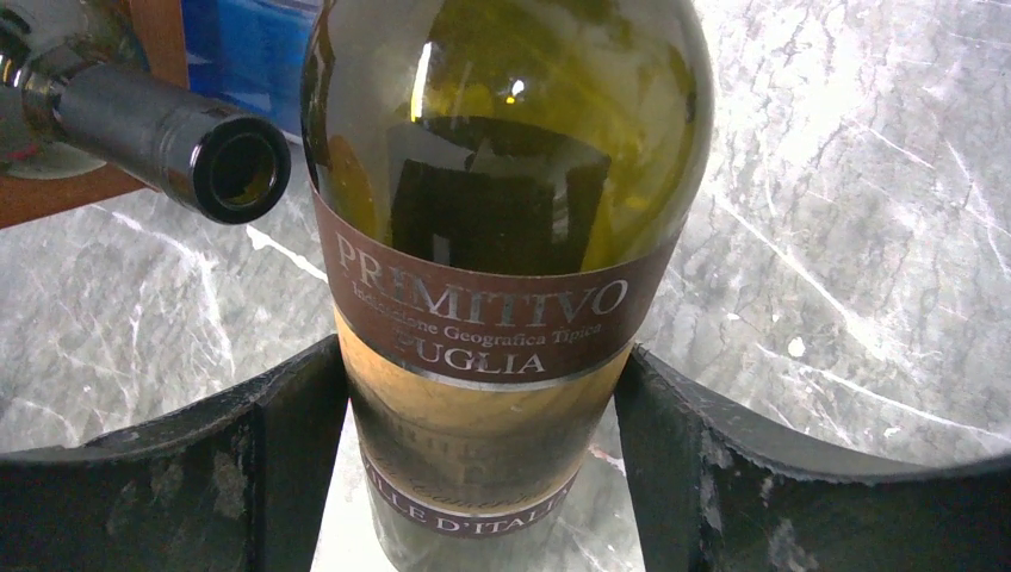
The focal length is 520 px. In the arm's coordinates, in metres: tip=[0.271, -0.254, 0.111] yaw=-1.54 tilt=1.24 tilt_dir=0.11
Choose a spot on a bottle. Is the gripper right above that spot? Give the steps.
Bottle: pixel (507, 116)
Where the gripper would land: (483, 349)
Error right in the image ≈ 0.027 m
Error up in the image ≈ 0.011 m
Image right, in the arm's axes = (cos(yaw), sin(yaw)) = (cos(-1.54), sin(-1.54)) = (0.031, -1.000)
Image up, in the arm's axes = (-sin(yaw), cos(yaw)) = (1.000, 0.031)
Move = error right × image right + error up × image up = 0.027 × (0.031, -1.000) + 0.011 × (1.000, 0.031) = (0.012, -0.027) m
New position = tip + move = (0.271, -0.254) + (0.012, -0.027) = (0.283, -0.281) m
Distance to move = √(0.012² + (-0.027)²) = 0.030 m
Lined up (within 0.02 m)? 0.030 ≥ 0.02, so no
